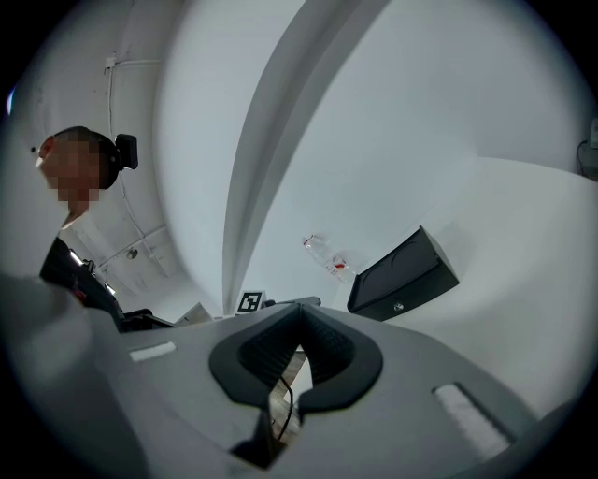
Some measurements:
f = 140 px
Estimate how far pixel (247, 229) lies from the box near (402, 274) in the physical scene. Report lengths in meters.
About 0.865 m, straight-line.

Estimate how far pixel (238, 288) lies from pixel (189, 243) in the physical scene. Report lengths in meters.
About 0.733 m, straight-line.

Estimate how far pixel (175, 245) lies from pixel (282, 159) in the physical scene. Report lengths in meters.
About 2.279 m, straight-line.

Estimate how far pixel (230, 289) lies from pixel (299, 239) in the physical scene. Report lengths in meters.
About 1.297 m, straight-line.

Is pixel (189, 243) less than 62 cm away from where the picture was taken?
No.

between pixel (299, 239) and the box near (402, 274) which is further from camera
Pixel (299, 239).

